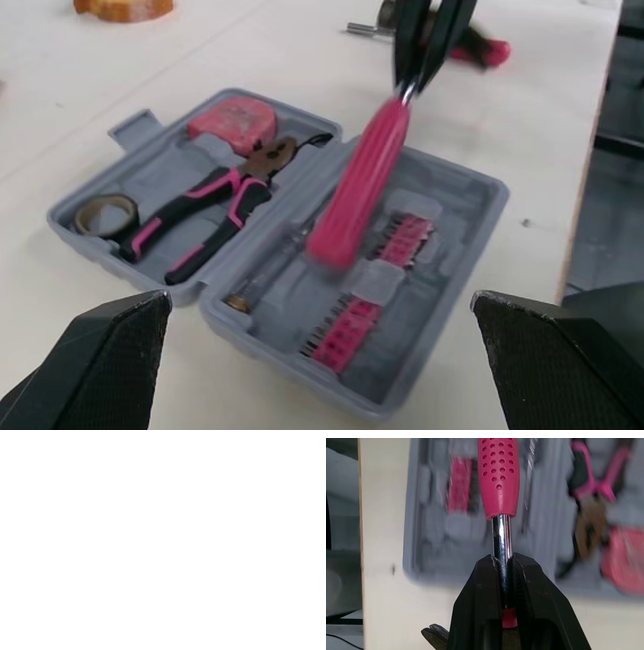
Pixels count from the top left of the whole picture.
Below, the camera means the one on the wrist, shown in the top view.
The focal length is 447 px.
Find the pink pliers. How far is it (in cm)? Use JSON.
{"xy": [185, 208], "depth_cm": 29.4}
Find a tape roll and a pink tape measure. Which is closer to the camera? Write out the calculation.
Tape roll: pixel (101, 212), depth ≈ 29.9 cm
Pink tape measure: pixel (224, 119), depth ≈ 35.0 cm
Compare the depths: 29.9 < 35.0
Closer to the camera: tape roll
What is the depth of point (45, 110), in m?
0.398
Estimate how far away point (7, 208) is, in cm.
31.4
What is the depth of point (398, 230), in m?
0.279
